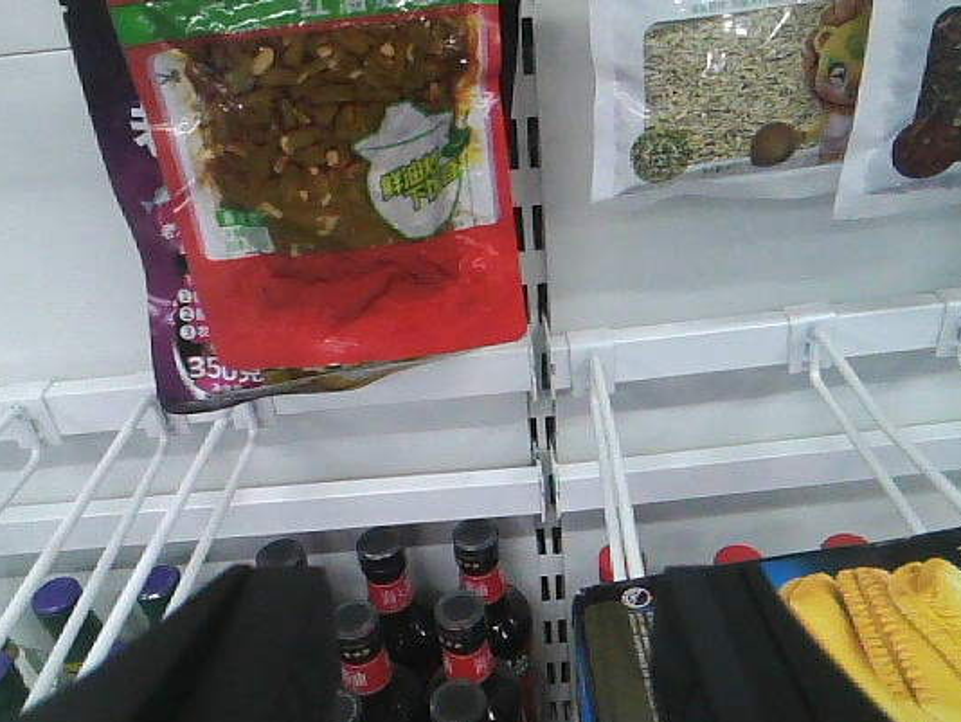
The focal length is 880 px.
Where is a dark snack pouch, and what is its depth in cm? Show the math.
Location: (326, 134)
Endpoints: (168, 188), (507, 158)
Size in the image = sqrt((507 - 168)**2 + (188 - 158)**2) = 340 px
True size ~ 14.2 cm
Depth = focal length * true size / size in the image = 880 * 14.2 / 340 = 36.8 cm
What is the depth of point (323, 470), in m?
0.585
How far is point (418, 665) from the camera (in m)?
0.579
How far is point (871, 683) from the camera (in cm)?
23.6
